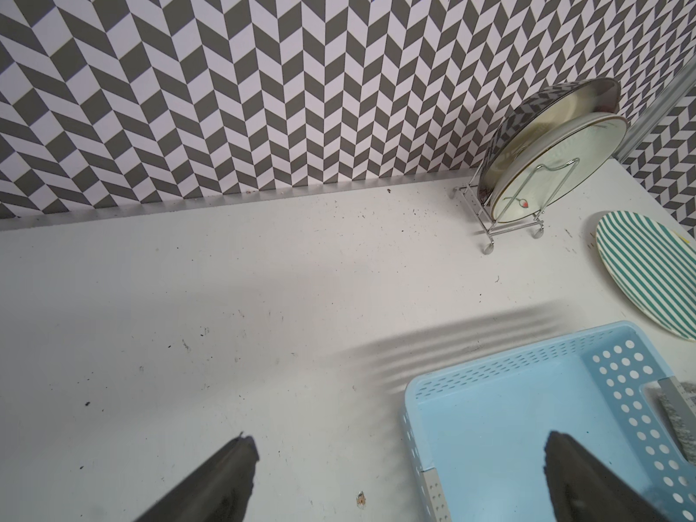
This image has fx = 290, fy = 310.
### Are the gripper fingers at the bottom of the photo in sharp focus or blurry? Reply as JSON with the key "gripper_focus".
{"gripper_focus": "blurry"}

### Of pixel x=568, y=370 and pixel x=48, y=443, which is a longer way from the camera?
pixel x=568, y=370

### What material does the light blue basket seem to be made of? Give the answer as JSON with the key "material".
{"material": "plastic"}

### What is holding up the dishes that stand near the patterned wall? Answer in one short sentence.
The dishes are standing in a metal wire rack.

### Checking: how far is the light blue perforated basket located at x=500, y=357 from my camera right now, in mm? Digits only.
267

